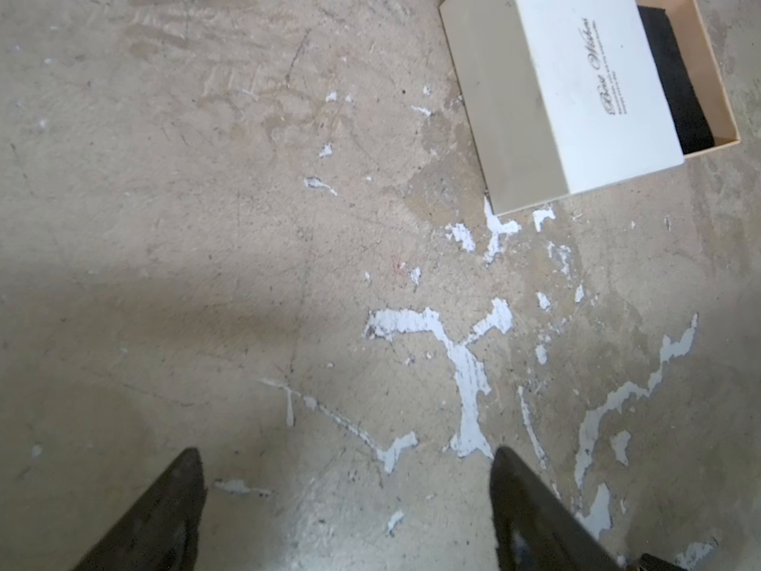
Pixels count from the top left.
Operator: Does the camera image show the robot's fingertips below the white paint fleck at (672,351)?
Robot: Yes.
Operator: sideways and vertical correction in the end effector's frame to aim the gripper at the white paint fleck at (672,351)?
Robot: 177 millimetres right, then 64 millimetres down.
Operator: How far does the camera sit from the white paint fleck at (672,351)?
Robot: About 226 millimetres.
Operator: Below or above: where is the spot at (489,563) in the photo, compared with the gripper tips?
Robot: Below.
